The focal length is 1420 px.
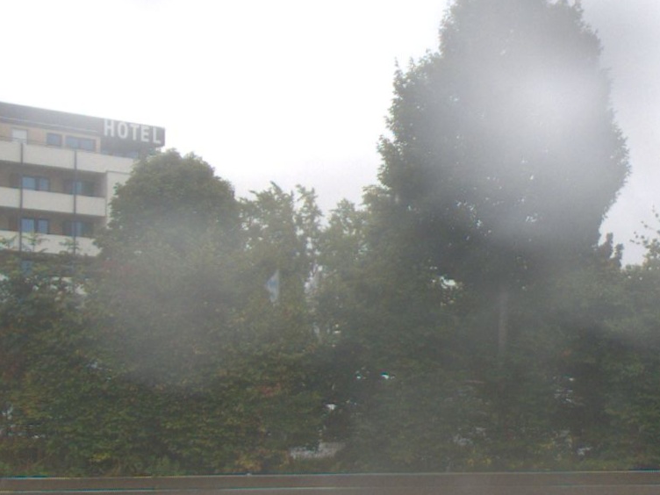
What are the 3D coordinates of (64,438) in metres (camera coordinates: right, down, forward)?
(-3.23, 2.24, 17.73)

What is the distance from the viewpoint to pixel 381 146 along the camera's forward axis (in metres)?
18.5

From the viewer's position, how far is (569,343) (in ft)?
57.7

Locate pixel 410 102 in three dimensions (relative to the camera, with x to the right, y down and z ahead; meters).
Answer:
(1.01, -1.74, 17.94)

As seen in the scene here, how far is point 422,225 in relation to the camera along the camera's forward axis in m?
18.0

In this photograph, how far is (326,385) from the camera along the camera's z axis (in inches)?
707

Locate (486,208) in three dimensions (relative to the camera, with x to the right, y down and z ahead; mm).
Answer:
(1901, -453, 17175)

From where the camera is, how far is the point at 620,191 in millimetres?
18755

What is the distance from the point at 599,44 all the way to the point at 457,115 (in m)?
2.20

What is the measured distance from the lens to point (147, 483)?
17580mm

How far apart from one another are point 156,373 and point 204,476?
52.6 inches

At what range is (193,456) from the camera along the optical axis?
57.6 feet

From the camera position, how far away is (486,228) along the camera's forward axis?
1736 cm

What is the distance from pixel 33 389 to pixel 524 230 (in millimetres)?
6303

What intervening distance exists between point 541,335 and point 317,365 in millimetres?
2830

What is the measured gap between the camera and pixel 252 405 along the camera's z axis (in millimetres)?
17476

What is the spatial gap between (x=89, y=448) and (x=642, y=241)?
24.1ft

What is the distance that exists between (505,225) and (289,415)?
3453 millimetres

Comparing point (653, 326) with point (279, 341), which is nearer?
point (653, 326)
